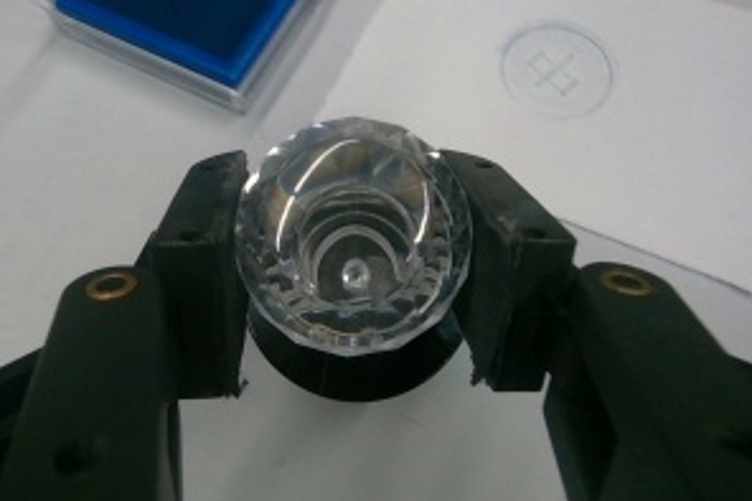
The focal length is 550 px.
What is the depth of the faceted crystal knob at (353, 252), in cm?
10.0
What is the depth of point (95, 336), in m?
0.069
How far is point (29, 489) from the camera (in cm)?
5.0
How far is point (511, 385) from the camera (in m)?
0.089
